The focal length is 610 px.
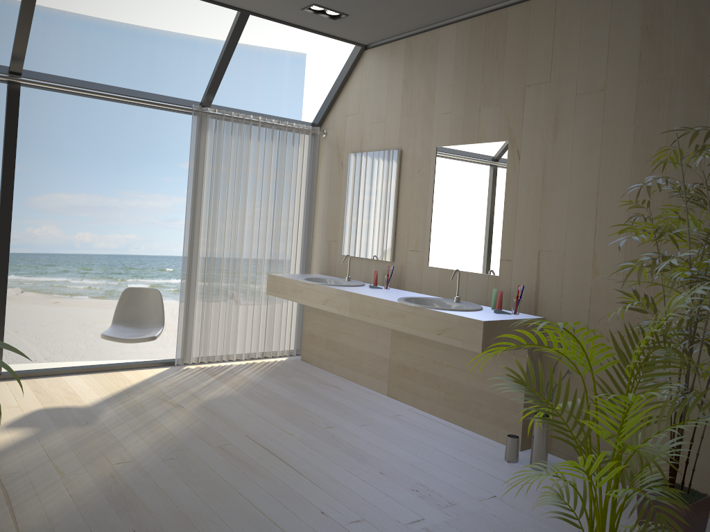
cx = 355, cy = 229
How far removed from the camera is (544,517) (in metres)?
2.73

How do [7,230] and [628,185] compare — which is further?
[7,230]

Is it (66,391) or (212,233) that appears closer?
(66,391)

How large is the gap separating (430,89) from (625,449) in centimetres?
325

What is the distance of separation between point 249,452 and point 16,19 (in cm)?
1323

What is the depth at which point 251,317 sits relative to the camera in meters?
5.24

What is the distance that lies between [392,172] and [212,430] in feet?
7.58

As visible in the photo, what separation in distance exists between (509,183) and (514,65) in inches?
29.8

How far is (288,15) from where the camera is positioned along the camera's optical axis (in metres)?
4.54

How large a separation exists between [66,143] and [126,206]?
188cm

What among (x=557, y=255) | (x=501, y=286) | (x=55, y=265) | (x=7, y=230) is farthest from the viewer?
(x=55, y=265)

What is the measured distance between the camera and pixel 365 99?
16.9 ft

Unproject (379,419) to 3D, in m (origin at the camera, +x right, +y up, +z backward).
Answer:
(0.16, -1.23, -3.96)

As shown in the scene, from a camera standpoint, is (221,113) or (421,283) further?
(221,113)

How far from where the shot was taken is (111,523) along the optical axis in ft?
7.95

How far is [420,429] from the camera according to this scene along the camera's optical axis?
3.83 m

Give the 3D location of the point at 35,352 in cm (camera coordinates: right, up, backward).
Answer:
(-708, -273, -1361)

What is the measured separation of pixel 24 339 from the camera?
1350cm

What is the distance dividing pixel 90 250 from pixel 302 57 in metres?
6.98

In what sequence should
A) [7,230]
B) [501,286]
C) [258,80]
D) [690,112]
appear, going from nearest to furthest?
[690,112] → [501,286] → [7,230] → [258,80]

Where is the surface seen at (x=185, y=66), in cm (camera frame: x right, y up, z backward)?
(-408, 393, -1476)

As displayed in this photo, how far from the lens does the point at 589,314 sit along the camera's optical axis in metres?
3.39

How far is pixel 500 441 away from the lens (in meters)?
3.67
